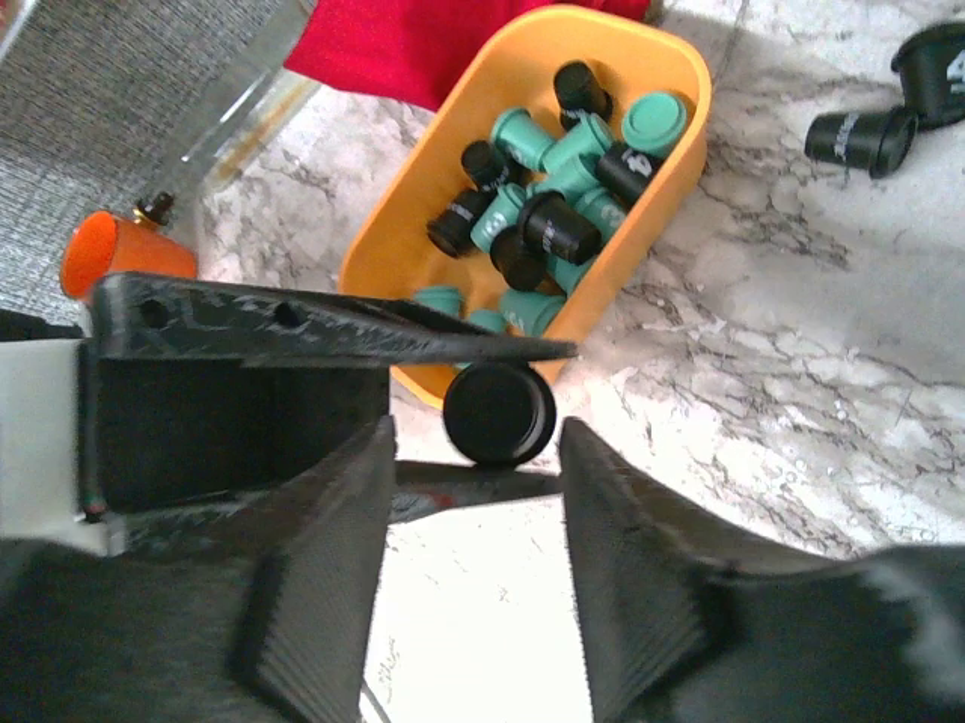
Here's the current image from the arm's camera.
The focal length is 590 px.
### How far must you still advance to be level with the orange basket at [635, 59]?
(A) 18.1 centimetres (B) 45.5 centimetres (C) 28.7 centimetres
C

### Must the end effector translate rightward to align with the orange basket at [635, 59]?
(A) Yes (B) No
A

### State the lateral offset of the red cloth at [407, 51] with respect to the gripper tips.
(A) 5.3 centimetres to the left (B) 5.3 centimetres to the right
A

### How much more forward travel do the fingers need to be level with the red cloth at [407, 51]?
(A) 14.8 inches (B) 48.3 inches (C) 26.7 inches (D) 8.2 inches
A

